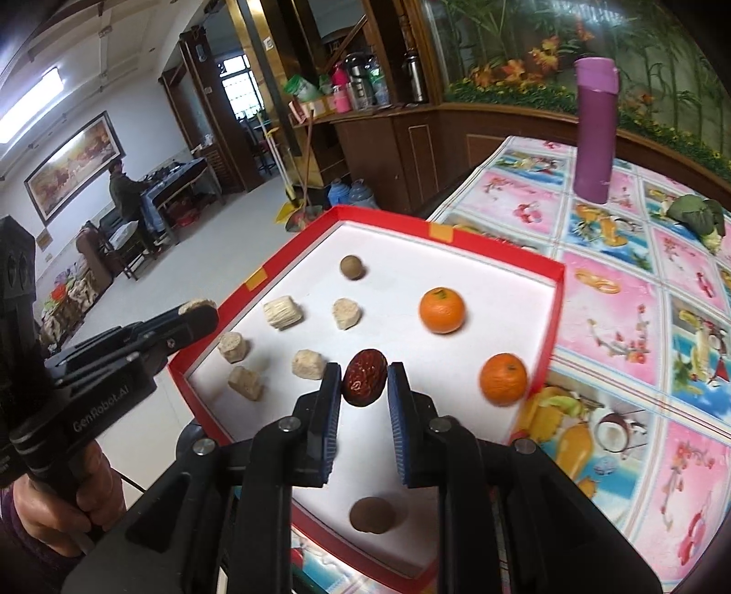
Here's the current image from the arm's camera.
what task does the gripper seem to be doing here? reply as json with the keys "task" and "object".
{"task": "picking up or placing an item", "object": "dark red wrinkled date"}
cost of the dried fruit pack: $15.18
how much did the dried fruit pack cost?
the dried fruit pack cost $15.18.
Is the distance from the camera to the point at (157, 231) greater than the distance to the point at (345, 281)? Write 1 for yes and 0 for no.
1
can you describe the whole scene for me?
a black gripper holds a wrinkled dark red date over a white tray with a red rim, which has two orange fruits, some pale chunks and a few brown roundish items on it. the tray sits on a table with a colourful fruit and flower patterned cloth, next to a tall purple bottle. behind it is a room with wooden furniture, a framed picture on the wall and a person by another table.
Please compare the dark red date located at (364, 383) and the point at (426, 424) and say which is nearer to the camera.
point at (426, 424)
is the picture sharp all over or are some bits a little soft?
it's clear enough to make things out, but some bits look a little soft, like the far background.
